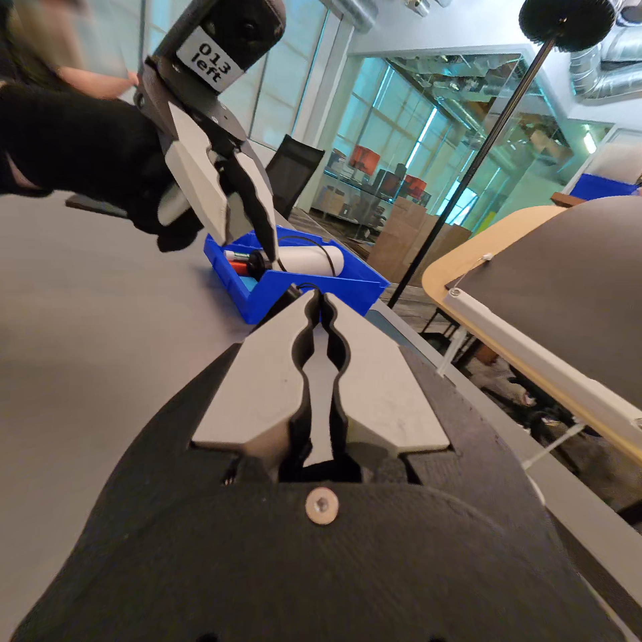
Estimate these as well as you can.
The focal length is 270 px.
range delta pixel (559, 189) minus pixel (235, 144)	3619 mm
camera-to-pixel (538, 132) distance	3976 mm
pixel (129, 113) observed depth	197 mm
